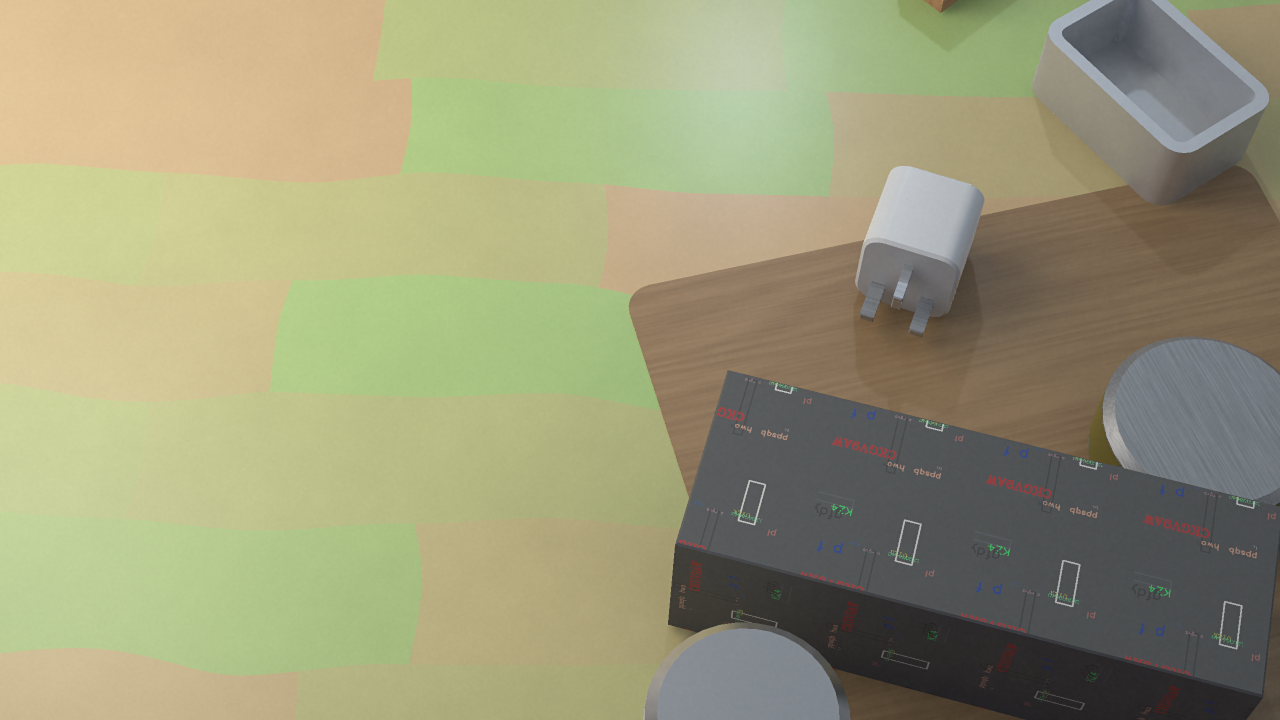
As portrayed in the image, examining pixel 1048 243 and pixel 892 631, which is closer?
pixel 892 631

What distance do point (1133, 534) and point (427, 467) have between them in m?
0.284

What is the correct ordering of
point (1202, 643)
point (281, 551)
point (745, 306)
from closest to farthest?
1. point (1202, 643)
2. point (281, 551)
3. point (745, 306)

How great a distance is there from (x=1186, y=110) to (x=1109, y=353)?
0.145m

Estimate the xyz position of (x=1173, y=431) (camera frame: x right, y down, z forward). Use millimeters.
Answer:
(214, 29, 773)

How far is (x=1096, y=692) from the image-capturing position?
0.706 meters

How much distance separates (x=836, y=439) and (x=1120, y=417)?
130 millimetres

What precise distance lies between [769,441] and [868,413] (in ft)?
0.132

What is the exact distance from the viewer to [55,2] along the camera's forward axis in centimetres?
92.9

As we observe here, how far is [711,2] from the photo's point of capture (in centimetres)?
94.0

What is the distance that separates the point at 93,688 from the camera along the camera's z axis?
29.14 inches

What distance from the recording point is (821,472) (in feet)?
2.355

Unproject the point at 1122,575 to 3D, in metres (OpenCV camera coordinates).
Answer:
(0.175, 0.078, 0.698)

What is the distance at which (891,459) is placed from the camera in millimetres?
722

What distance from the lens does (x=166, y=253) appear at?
85.1cm

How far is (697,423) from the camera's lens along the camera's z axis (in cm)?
81.0

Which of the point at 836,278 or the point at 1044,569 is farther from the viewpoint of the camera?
the point at 836,278
